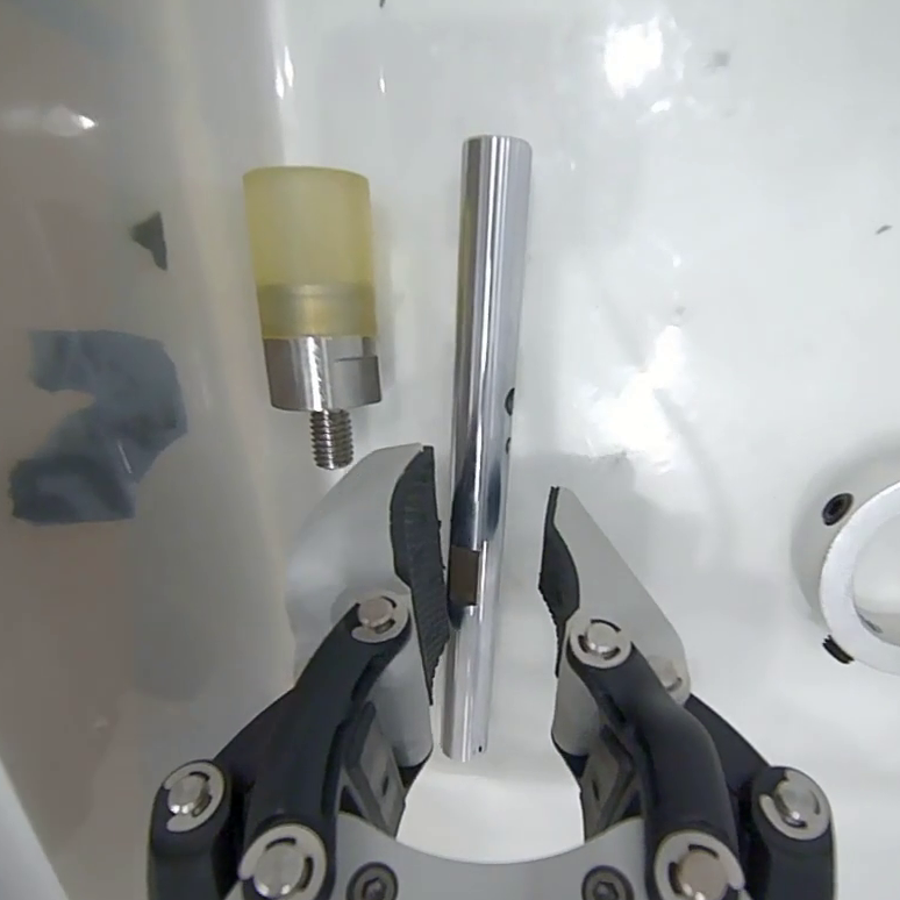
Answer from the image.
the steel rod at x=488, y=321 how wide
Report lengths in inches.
0.5 inches
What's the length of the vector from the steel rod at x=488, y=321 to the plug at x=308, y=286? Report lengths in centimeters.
3.7 centimeters
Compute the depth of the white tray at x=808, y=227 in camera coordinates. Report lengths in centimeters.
11.0 centimeters
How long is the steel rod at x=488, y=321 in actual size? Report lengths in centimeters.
15.3 centimeters
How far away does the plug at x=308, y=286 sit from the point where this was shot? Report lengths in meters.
0.107 meters
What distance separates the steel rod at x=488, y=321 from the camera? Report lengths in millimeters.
118 millimeters
